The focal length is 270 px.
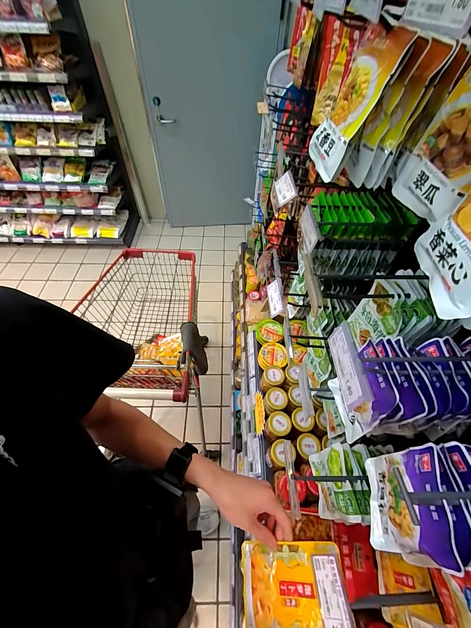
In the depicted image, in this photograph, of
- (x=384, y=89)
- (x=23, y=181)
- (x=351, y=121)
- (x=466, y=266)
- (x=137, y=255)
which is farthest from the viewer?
(x=23, y=181)

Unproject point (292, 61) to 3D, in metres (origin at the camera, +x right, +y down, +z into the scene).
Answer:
(0.229, -1.022, 1.079)

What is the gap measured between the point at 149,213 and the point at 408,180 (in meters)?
2.52

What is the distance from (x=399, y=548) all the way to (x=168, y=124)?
89.07 inches

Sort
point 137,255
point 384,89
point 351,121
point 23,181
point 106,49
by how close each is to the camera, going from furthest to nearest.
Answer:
point 23,181
point 106,49
point 137,255
point 351,121
point 384,89

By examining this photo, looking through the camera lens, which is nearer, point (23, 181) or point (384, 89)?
point (384, 89)

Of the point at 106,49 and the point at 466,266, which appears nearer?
the point at 466,266

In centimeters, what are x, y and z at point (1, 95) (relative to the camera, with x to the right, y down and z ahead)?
(-130.2, -121.8, 148.4)

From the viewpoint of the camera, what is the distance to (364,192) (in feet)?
2.04

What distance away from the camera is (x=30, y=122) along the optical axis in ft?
5.21

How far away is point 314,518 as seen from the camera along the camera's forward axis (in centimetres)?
59.3

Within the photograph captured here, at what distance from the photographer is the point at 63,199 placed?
198.7 centimetres

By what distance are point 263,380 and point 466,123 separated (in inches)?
28.84

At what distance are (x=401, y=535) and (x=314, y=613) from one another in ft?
0.62

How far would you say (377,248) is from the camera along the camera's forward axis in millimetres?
604

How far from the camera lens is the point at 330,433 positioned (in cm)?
61.7

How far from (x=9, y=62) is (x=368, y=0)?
1989 millimetres

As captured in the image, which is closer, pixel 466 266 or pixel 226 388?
pixel 466 266

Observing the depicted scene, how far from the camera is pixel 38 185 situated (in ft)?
6.20

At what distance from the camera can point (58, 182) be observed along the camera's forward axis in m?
1.89

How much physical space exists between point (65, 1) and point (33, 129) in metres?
0.66

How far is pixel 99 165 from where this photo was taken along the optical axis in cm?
193.7

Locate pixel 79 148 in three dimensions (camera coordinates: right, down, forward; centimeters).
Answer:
(-100.7, -107.0, 172.1)
